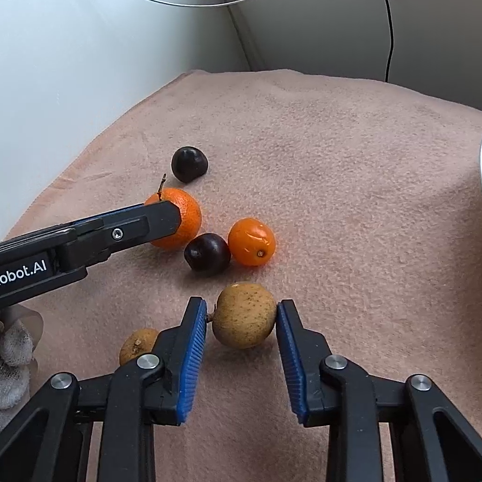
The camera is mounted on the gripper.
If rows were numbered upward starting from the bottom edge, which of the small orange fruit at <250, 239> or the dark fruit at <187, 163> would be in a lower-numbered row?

the small orange fruit

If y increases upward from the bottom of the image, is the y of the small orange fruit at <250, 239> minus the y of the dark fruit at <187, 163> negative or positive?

negative

